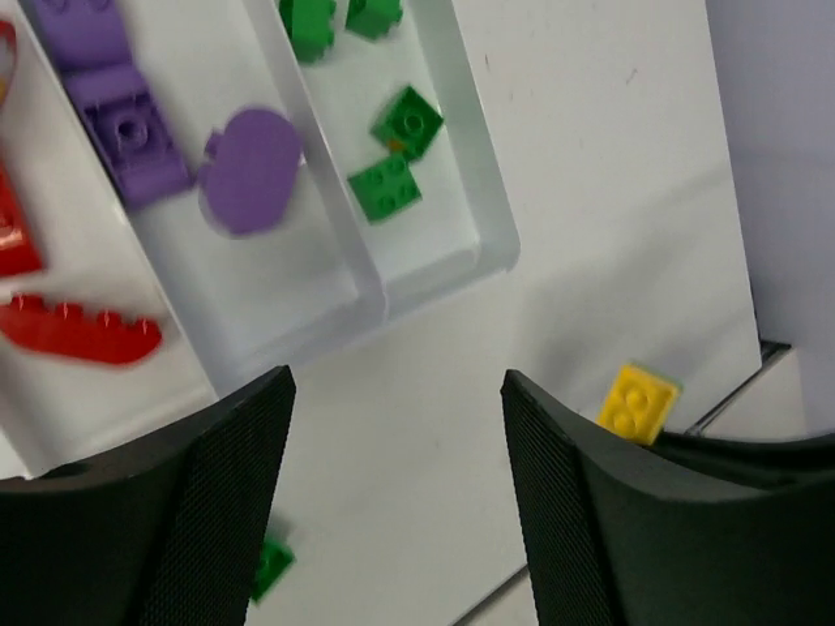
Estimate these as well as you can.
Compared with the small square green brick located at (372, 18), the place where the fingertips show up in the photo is lower.
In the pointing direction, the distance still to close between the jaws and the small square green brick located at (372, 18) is 228 millimeters.
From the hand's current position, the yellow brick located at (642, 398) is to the right.
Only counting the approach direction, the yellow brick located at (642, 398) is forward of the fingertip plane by 62 millimeters.
